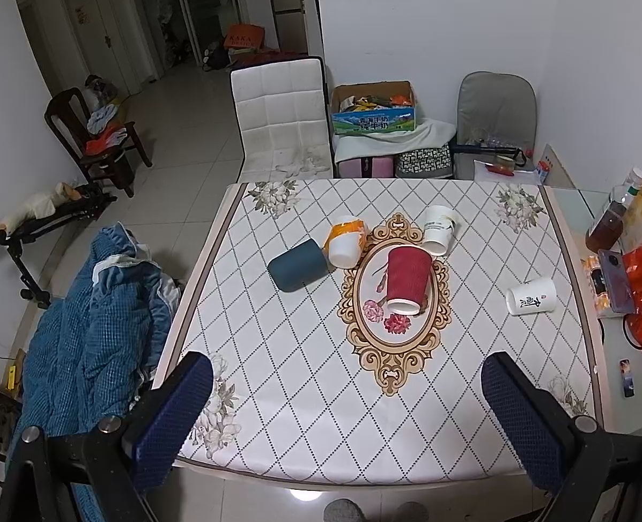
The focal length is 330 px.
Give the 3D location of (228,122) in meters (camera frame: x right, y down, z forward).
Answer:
(-0.842, -1.234, 2.679)

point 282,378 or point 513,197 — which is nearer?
point 282,378

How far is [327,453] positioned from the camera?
0.480 metres

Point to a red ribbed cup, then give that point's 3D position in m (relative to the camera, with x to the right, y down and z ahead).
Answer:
(406,279), at (0.155, 0.033, 0.583)

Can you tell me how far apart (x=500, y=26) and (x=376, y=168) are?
0.869 metres

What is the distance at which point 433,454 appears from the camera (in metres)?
0.450

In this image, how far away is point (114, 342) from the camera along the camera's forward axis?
3.025 ft

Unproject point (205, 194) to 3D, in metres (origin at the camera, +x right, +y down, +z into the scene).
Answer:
(-0.786, -0.444, 2.092)

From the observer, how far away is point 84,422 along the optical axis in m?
0.833

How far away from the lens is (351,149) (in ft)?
4.390

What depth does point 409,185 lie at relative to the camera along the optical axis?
82.1 centimetres

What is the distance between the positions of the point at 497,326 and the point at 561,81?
1129 mm

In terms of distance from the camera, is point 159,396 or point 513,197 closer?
point 159,396

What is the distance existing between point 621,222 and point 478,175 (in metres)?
0.737

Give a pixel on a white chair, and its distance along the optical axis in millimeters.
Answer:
[281, 117], 1362 millimeters

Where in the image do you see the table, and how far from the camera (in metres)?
[299,375], 0.571 metres

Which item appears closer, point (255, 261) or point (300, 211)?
point (255, 261)

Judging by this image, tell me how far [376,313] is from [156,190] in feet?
7.145

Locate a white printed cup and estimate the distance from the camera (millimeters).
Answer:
(438, 228), 654 millimeters

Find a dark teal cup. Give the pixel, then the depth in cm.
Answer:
(299, 264), 64.3 cm

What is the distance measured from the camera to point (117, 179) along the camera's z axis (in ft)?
6.998

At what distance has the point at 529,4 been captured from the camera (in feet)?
2.704

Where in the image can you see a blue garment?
(90, 338)
